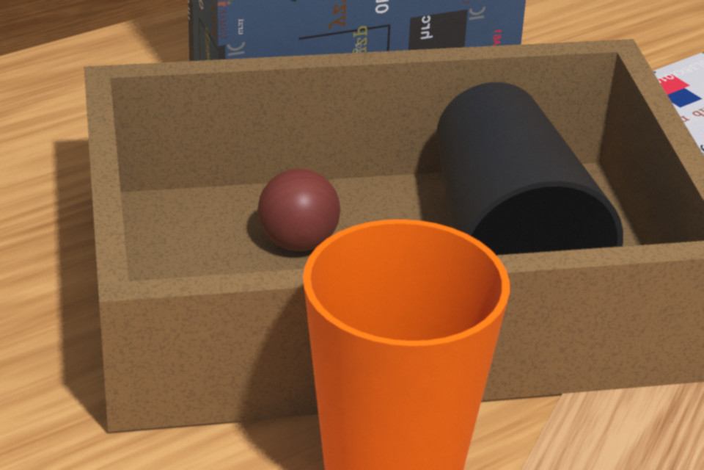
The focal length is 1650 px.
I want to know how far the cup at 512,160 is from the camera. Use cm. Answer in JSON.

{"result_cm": 79.9}

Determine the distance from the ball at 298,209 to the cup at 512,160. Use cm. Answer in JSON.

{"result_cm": 11.3}

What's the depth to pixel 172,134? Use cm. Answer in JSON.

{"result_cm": 88.4}

